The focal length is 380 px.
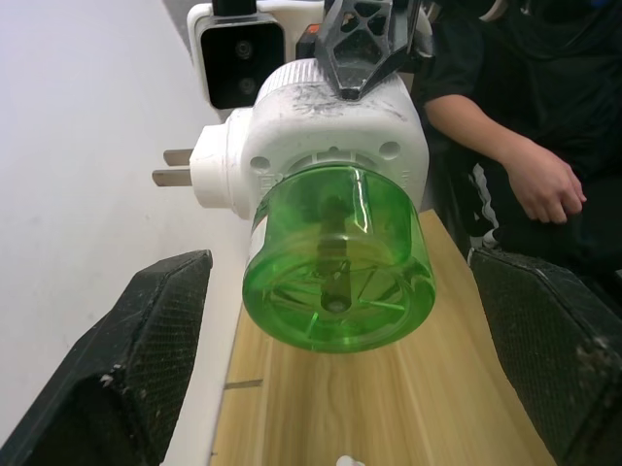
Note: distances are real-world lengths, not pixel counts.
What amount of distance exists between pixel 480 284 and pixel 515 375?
0.024 metres

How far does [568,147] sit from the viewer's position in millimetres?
793

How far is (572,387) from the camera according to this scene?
0.207ft

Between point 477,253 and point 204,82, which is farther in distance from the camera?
point 204,82

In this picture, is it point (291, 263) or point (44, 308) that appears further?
point (44, 308)

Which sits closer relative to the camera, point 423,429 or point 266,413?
point 423,429

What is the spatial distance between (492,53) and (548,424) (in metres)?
0.888

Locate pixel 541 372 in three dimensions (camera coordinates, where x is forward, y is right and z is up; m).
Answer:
(0.072, 0.044, -0.027)

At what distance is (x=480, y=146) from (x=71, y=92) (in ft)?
2.105

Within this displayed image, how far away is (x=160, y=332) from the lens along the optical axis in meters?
0.068

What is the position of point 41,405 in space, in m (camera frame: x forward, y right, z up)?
(0.054, -0.038, -0.025)

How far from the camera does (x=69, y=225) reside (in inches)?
11.00

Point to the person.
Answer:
(515, 108)

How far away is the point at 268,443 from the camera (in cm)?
34.7

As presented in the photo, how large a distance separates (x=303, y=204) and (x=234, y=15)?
0.132 m

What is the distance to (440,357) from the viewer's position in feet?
1.147

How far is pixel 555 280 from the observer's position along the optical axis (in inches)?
2.85

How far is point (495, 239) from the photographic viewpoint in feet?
2.657
